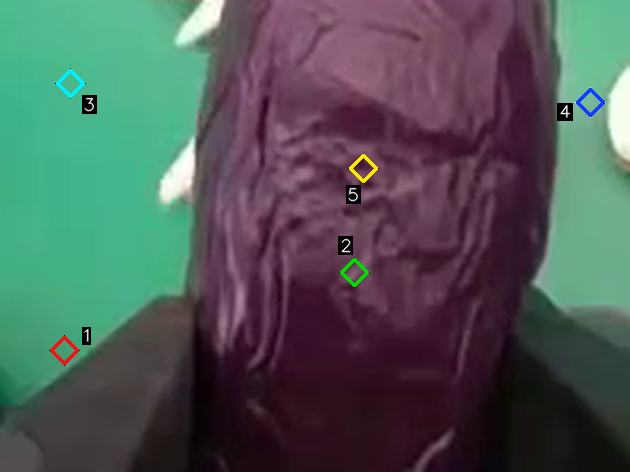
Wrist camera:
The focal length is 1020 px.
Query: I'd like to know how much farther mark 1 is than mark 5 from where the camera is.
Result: 34.2cm
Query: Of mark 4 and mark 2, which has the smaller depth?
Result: mark 2
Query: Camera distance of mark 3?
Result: 45.4cm
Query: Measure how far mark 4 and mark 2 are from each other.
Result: 32.7cm
